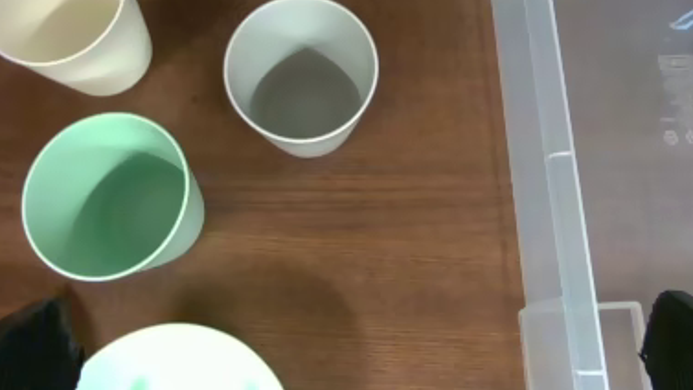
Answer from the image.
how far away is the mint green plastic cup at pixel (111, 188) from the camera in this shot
Depth: 34.2 cm.

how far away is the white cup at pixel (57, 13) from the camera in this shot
Depth: 35.3 cm.

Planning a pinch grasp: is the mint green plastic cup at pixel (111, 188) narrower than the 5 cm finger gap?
no

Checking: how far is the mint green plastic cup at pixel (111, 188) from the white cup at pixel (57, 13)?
Estimated: 10.9 cm.

